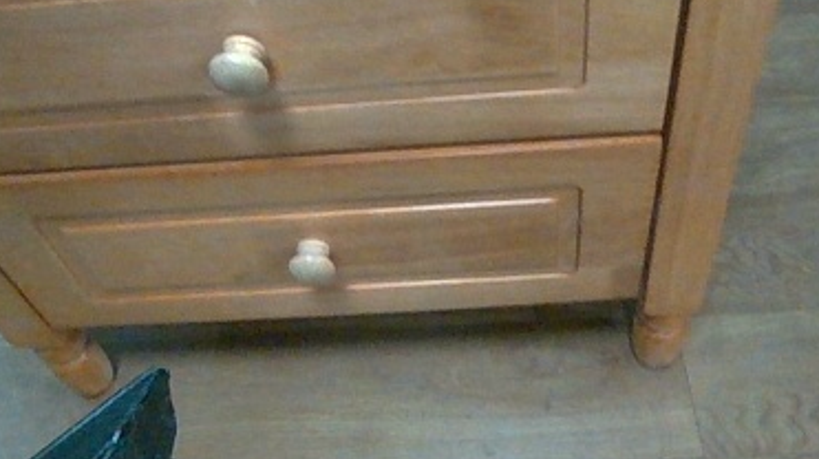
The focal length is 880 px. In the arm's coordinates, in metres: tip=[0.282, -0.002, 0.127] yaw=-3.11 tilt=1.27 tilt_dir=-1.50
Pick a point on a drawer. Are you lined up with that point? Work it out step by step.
Drawer: pixel (237, 7)
Where the gripper would land if it went straight down: below the image
Gap right in the image ≈ -0.108 m
Gap up in the image ≈ 0.247 m
Image right, in the arm's axes = (cos(yaw), sin(yaw)) = (cos(-3.11), sin(-3.11)) = (-1.000, -0.032)
Image up, in the arm's axes = (-sin(yaw), cos(yaw)) = (0.032, -1.000)
Move = gap right × image right + gap up × image up = -0.108 × (-1.000, -0.032) + 0.247 × (0.032, -1.000) = (0.116, -0.244) m
Target = tip + move = (0.282, -0.002) + (0.116, -0.244) = (0.398, -0.246) m
Distance to move = √(0.116² + (-0.244)²) = 0.270 m
Lined up (within 0.02 m)? 0.270 ≥ 0.02, so no
